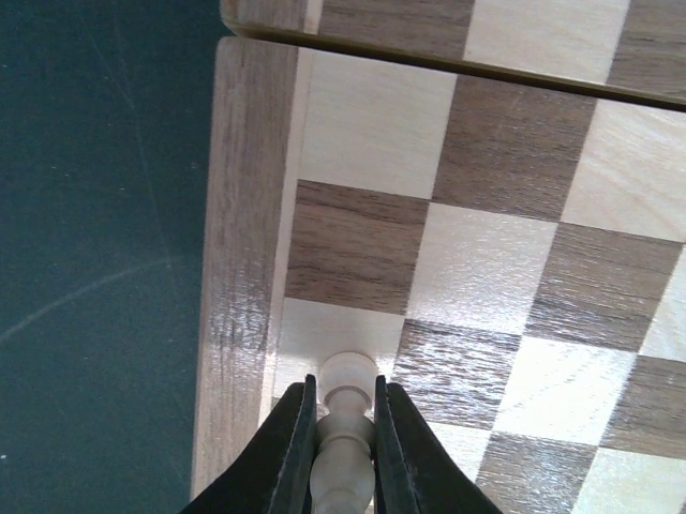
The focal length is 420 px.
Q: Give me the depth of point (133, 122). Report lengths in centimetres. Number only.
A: 11.8
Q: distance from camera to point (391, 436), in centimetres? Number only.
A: 6.5
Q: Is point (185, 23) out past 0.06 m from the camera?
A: Yes.
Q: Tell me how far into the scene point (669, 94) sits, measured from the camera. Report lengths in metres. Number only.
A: 0.088
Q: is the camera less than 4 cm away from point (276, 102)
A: No.
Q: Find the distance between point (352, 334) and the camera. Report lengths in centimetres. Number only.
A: 10.8
